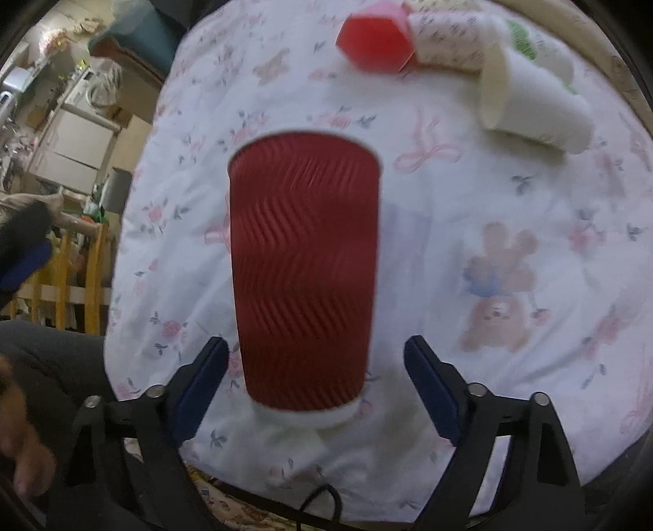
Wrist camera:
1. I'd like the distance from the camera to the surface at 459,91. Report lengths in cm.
I'd estimate 14.2 cm.
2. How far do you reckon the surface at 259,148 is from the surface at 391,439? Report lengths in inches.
Approximately 6.5 in.
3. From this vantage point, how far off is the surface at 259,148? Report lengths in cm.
About 9.7 cm from the camera.
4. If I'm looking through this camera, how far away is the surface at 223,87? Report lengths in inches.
About 9.6 in from the camera.
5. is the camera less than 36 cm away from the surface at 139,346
yes
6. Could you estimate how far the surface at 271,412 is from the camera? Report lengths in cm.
About 10.1 cm.
